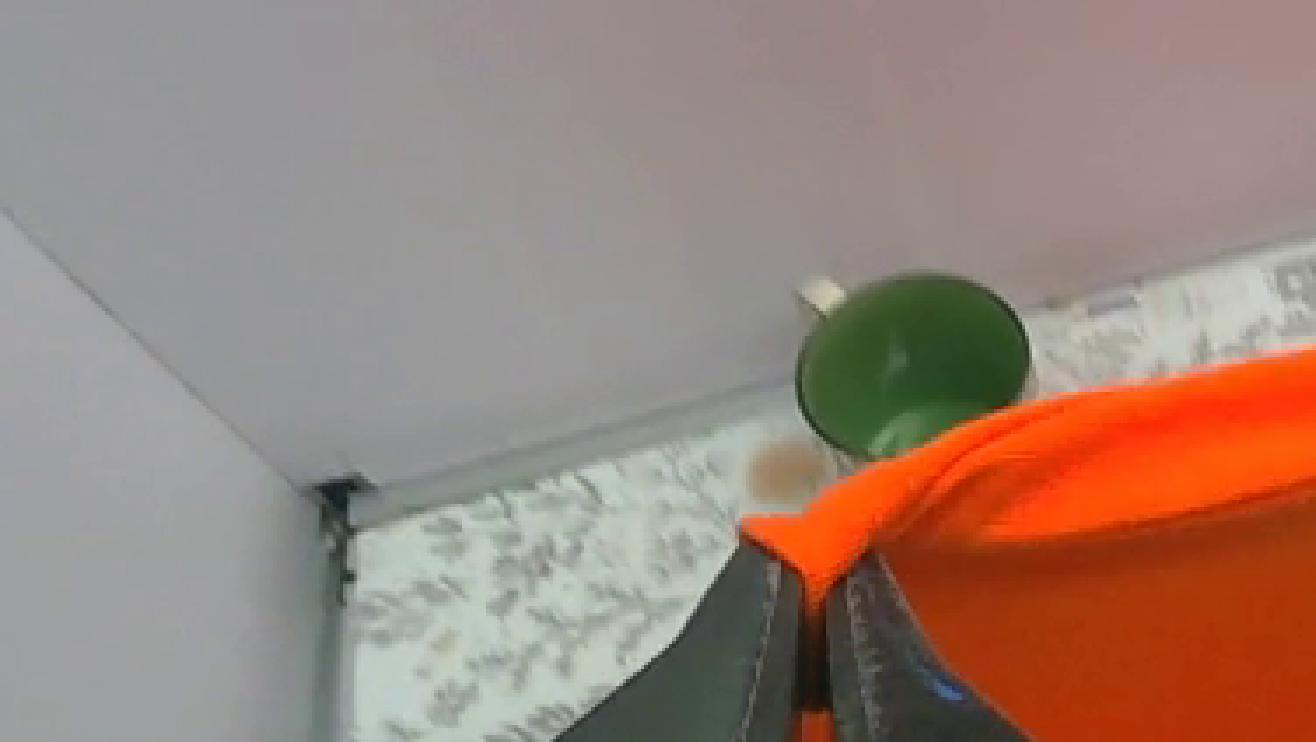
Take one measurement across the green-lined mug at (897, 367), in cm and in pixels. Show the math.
True size ~ 10.2 cm
Endpoints: (795, 376), (1032, 357)
Apparent size = sqrt((1032 - 795)**2 + (376 - 357)**2) = 238 px
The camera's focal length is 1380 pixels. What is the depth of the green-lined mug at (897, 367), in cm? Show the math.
Distance = focal length * true size / apparent size = 1380 * 10.2 / 238 = 59.1 cm
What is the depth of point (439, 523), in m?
0.741
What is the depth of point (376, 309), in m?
0.681
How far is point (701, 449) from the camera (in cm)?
72.9
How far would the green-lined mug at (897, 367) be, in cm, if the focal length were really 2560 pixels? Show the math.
Distance = focal length * true size / apparent size = 2560 * 10.2 / 238 = 109.7 cm
